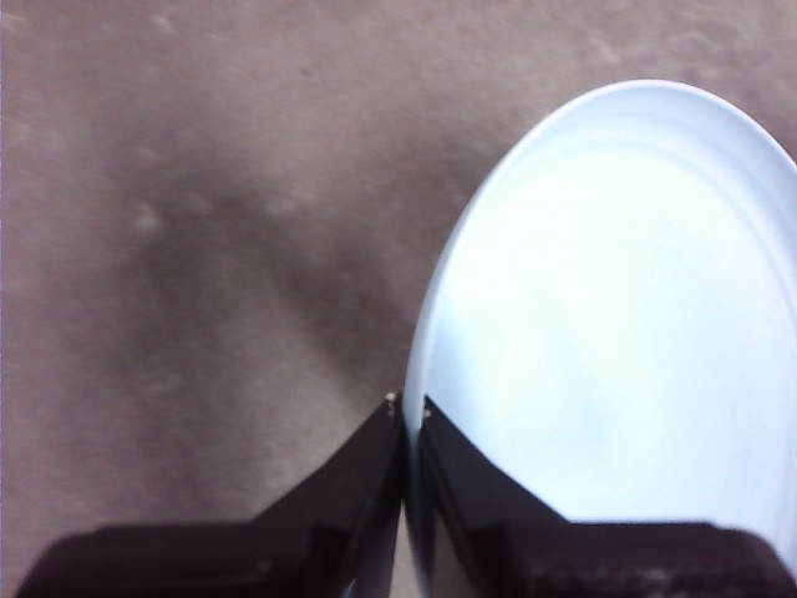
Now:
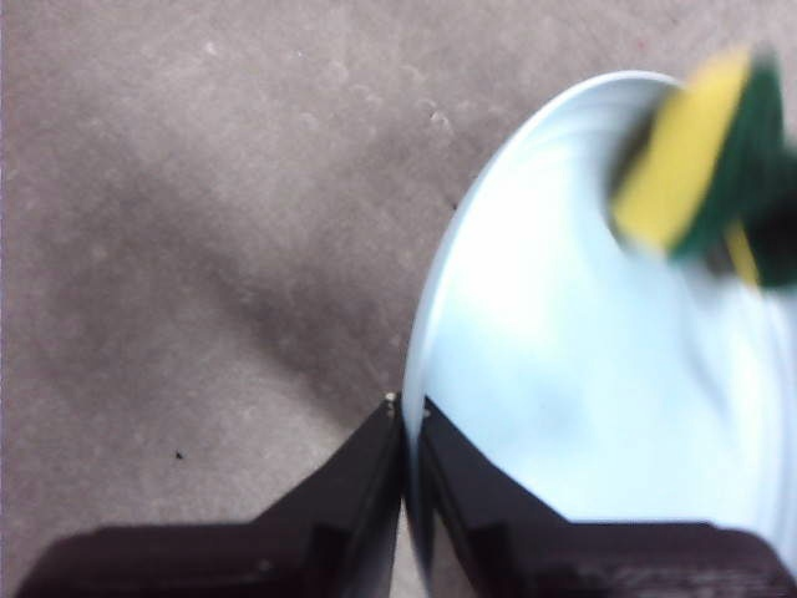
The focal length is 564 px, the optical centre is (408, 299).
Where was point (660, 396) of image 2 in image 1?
out of view
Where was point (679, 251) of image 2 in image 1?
out of view
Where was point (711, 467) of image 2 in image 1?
out of view
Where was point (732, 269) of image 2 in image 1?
out of view
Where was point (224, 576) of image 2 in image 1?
on the gripper
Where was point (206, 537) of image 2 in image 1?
on the gripper
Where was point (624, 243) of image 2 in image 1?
out of view
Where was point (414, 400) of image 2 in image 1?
moved
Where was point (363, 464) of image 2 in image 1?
on the gripper
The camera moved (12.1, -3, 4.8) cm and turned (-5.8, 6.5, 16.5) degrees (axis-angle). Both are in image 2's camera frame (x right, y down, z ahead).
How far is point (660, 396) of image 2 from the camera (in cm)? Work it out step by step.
Same point in image 1: out of view, so can't triangulate
Estimated depth ≈ 18.9 cm
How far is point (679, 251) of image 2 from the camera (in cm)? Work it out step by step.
Same point in image 1: out of view, so can't triangulate
Estimated depth ≈ 19.1 cm
